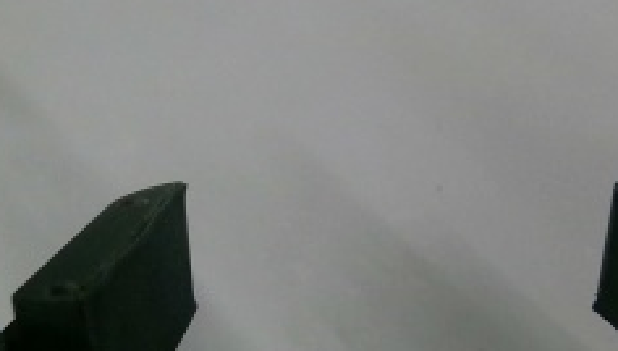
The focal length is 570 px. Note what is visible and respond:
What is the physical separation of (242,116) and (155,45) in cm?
4.0

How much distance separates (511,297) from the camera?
13.1cm

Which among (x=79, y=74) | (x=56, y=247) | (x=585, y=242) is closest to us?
(x=585, y=242)

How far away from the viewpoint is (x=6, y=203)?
16.3 centimetres

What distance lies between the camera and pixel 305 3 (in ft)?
0.58

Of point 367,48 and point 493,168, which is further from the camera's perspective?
point 367,48

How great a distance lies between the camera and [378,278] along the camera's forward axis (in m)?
0.14

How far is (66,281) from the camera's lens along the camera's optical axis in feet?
0.22

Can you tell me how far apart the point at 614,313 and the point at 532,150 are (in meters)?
0.07

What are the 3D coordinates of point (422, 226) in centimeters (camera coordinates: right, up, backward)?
(2.9, -1.3, -14.2)

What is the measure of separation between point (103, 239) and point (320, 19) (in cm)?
11.6

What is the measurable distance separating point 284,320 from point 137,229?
0.216 feet

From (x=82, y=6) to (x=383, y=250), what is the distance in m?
0.13

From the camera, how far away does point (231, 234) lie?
149mm

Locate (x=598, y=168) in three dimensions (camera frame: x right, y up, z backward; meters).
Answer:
(0.074, 0.002, -0.141)

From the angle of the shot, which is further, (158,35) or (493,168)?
(158,35)

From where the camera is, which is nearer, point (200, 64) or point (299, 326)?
point (299, 326)

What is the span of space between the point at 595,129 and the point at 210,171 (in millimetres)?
104

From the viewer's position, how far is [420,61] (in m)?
0.16

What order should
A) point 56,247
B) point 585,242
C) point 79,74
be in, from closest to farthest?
point 585,242 → point 56,247 → point 79,74

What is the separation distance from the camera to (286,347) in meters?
0.14

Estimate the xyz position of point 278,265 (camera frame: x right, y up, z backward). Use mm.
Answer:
(-7, -23, -143)

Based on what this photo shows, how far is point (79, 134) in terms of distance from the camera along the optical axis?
0.17 meters
